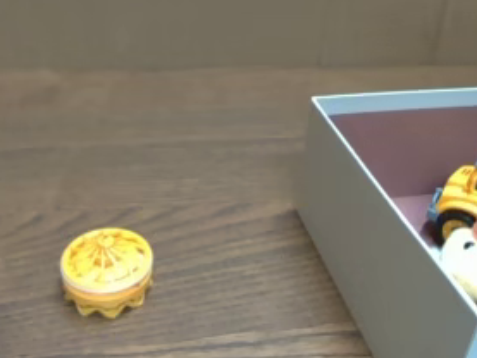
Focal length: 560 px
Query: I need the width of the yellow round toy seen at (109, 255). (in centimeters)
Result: 5.0 cm
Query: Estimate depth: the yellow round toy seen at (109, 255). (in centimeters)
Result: 31.8 cm
